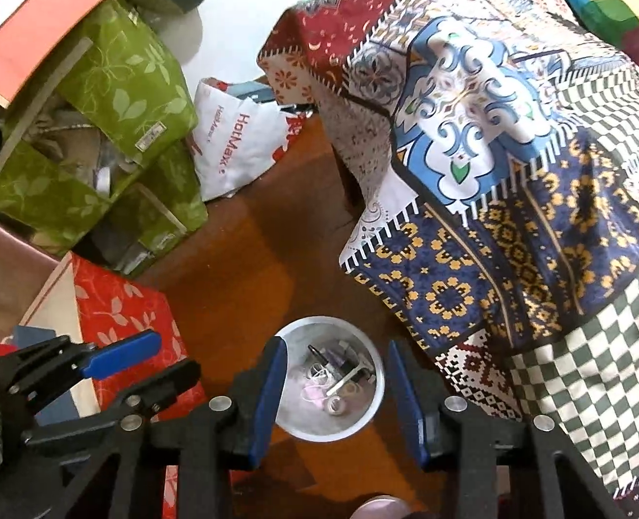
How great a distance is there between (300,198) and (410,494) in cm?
73.1

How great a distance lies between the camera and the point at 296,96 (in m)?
0.441

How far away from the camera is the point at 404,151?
0.655ft

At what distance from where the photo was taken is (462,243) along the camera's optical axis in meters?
0.220

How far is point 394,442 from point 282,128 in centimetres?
79.6

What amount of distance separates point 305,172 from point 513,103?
667 millimetres

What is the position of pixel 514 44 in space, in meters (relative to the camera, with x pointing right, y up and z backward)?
(0.151, 0.174, -0.156)

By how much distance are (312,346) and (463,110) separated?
1.579ft

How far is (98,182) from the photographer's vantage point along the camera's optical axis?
0.441 m

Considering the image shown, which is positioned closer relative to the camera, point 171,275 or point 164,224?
point 164,224

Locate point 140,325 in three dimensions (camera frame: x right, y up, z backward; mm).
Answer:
(-383, -136, -552)

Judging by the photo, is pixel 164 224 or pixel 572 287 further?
pixel 164 224

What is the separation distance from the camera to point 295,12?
274mm

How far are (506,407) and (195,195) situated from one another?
0.799 metres

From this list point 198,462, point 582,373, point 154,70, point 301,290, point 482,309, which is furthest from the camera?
point 301,290

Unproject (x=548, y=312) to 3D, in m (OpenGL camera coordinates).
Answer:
(0.170, -0.038, -0.175)

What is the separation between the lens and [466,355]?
10.00 inches

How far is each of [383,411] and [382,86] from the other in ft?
1.815

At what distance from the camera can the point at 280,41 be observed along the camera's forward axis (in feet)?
1.104

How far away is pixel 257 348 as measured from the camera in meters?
0.646

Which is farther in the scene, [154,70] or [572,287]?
[154,70]

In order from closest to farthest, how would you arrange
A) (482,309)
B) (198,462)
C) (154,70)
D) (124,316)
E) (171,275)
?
(198,462), (482,309), (154,70), (124,316), (171,275)

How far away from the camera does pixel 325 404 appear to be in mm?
541
